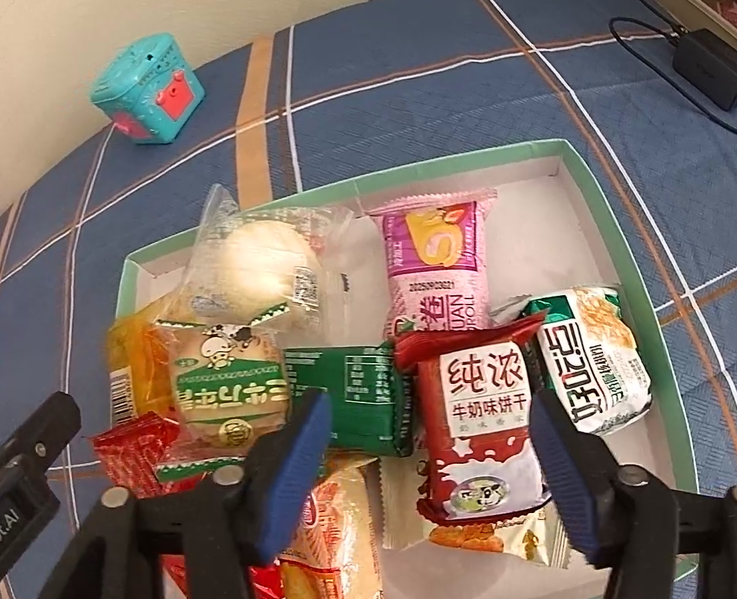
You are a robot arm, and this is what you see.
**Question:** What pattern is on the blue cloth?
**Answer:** Crossing white and brown lines

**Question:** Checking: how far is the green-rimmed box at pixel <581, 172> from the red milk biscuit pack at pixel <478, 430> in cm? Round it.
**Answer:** Approximately 15 centimeters.

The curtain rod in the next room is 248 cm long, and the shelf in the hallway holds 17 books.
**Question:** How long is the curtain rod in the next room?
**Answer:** 248 cm

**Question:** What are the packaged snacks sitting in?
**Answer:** A shallow box or tray

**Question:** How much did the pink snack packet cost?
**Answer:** Can't tell from the photo

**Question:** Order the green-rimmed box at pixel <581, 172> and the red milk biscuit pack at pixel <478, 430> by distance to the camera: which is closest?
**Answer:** The red milk biscuit pack.

